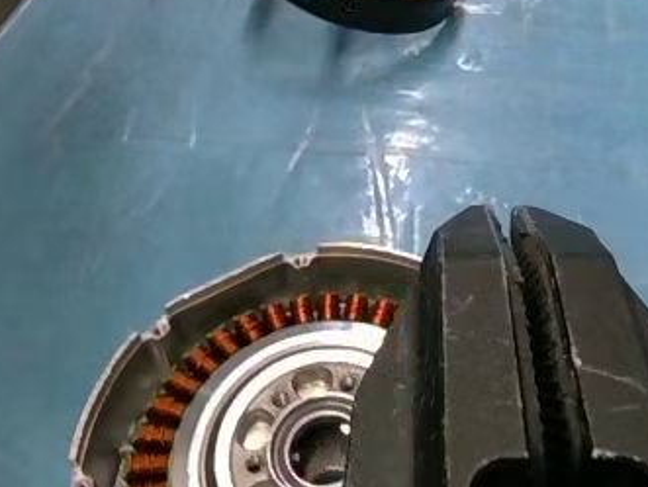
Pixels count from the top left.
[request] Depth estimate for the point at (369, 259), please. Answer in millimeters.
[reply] Approximately 181 millimeters
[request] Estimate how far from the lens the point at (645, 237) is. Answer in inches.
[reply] Approximately 9.0 inches
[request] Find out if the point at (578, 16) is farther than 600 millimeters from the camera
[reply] No
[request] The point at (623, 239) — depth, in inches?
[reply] Approximately 9.0 inches
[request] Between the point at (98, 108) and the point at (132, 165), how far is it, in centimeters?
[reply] Approximately 3.3 centimeters
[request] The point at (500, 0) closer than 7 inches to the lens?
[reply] No
